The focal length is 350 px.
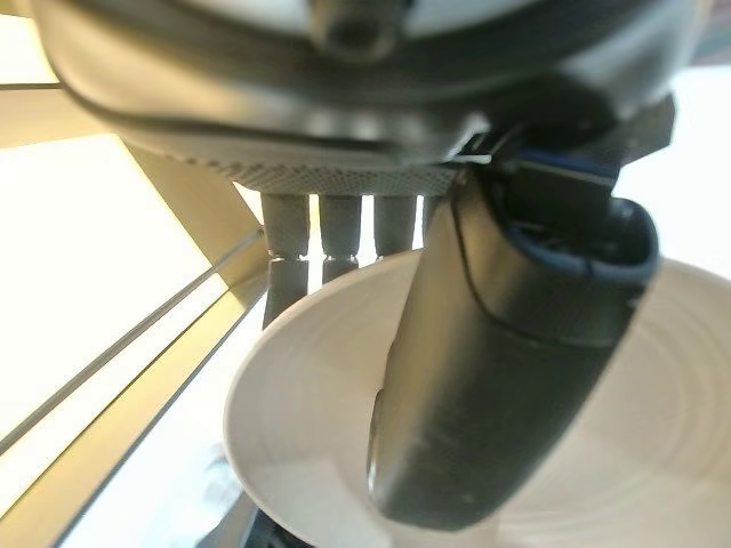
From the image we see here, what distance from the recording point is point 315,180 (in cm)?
7.7

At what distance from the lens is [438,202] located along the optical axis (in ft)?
0.241

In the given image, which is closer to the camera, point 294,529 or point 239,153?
point 239,153

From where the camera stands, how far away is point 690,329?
10.0cm

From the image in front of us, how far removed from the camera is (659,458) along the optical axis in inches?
5.08

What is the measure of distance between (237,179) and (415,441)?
0.216ft

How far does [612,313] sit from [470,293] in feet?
0.064

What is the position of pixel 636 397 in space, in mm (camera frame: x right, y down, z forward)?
(88, 38, 119)

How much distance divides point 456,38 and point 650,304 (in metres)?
0.090

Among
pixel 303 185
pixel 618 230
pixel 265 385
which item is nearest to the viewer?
pixel 618 230

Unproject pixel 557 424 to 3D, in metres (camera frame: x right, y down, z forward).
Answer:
(0.030, 0.024, 0.060)

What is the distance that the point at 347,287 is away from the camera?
0.094 metres

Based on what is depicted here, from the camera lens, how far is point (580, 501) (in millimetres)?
146

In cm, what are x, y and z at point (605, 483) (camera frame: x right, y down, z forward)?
(9.1, 8.0, 14.1)

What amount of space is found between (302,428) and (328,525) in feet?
0.171

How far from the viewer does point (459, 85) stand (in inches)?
1.88

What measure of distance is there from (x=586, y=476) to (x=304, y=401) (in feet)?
0.390

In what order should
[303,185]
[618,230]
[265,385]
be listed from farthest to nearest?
[265,385]
[303,185]
[618,230]

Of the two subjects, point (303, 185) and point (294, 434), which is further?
point (294, 434)

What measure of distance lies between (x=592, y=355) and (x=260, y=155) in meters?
0.065

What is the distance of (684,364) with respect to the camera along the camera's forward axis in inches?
4.25

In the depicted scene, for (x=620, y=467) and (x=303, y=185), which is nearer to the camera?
(x=303, y=185)

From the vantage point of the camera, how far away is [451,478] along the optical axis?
7.0 cm
